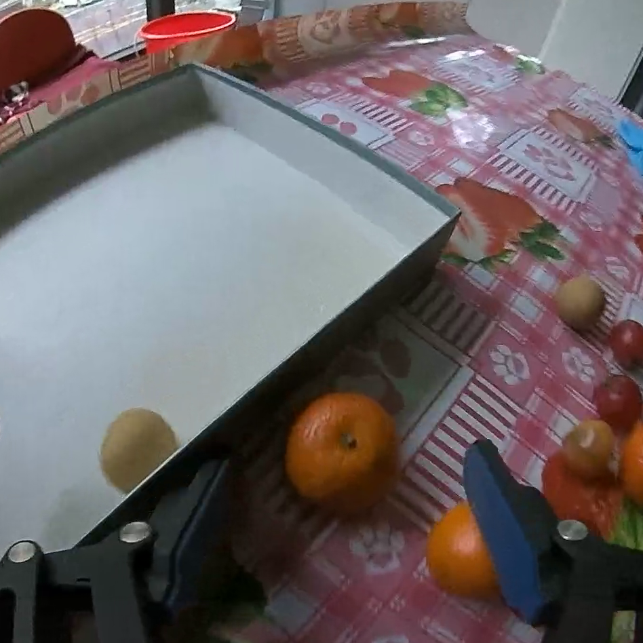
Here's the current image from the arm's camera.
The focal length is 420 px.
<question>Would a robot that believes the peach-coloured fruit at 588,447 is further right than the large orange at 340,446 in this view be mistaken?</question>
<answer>no</answer>
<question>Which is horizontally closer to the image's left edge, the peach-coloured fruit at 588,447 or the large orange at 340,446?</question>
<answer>the large orange</answer>
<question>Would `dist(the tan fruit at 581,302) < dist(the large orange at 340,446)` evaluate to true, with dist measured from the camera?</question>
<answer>no</answer>
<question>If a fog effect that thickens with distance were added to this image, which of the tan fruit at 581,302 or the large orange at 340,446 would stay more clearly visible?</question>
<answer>the large orange</answer>
